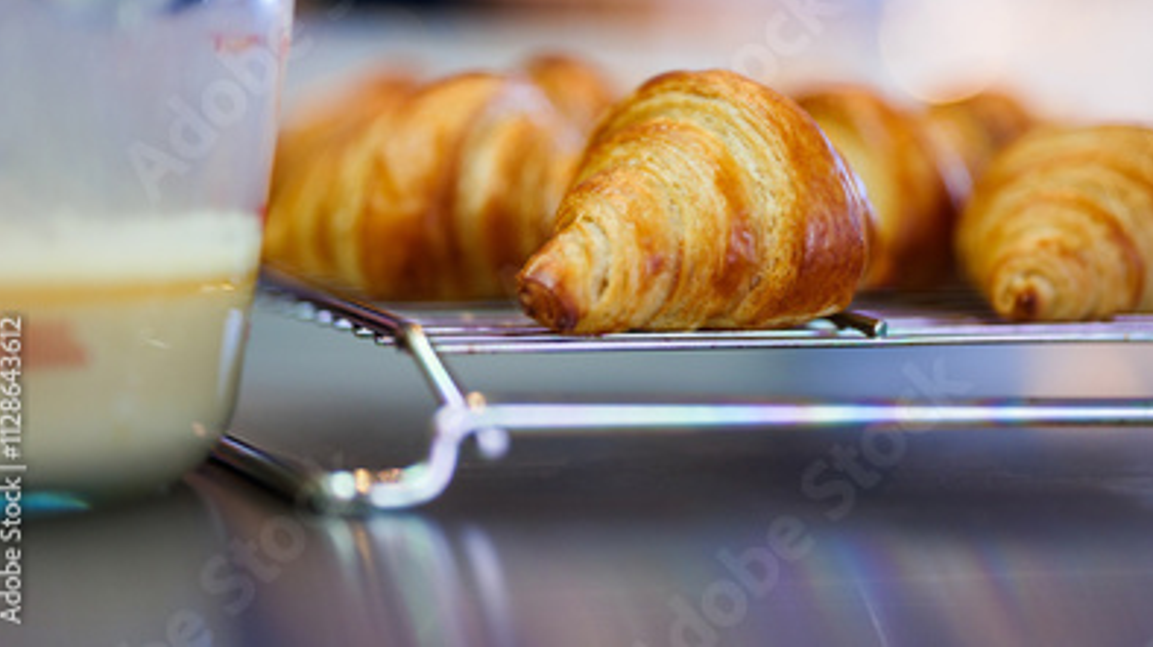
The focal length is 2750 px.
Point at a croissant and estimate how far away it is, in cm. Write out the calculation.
Pixel: (700, 215)
Edges: (522, 270), (855, 180)
Size in pixels = √((855 − 522)² + (270 − 180)²) = 345 px
Physical size ≈ 9.5 cm
Distance from the camera = focal length × physical size / size in pixels = 2750 × 9.5 / 345 = 75.7 cm
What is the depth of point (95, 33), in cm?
60.5
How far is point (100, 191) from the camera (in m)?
0.608
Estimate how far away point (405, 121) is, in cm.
92.9
